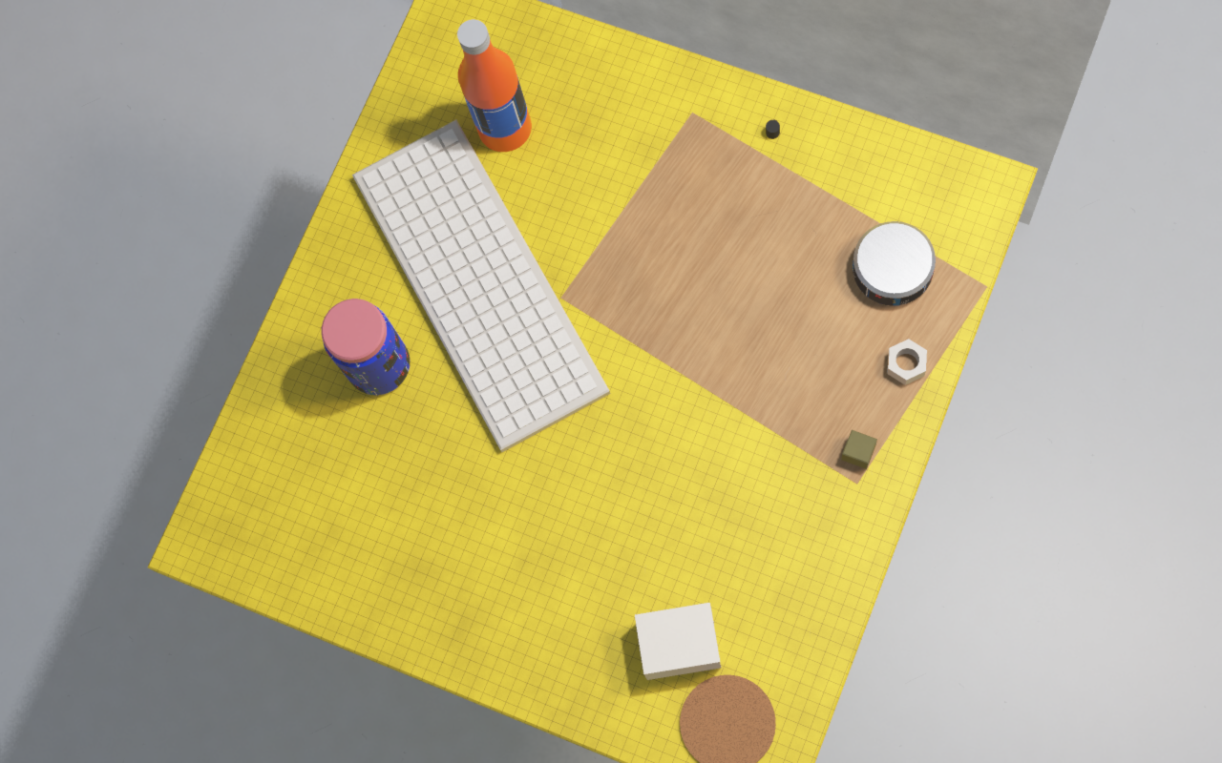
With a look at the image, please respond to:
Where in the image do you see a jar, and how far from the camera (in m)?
(365, 346), 1.890 m

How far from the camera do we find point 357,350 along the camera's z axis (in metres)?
1.89

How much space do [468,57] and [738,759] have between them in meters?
0.75

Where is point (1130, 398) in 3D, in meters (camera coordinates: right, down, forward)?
(0.759, 0.024, 2.754)

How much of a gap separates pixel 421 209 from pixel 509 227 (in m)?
0.10

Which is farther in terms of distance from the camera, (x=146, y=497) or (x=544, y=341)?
(x=146, y=497)

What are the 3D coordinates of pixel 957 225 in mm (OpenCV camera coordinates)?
(369, -166, 2010)

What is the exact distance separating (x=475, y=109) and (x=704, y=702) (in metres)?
0.66

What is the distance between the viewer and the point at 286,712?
8.967 feet

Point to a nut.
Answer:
(913, 351)

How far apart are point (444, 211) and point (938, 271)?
0.54 metres

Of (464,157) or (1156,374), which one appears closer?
(464,157)

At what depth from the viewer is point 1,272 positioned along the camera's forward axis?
116.56 inches

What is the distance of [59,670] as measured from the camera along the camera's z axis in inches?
109.41

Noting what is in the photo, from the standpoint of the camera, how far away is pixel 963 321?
198.0cm

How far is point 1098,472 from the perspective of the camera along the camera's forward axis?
2728 mm

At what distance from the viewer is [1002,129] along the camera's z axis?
8.418 ft

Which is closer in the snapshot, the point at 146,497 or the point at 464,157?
the point at 464,157

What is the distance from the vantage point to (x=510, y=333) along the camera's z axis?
6.567 ft
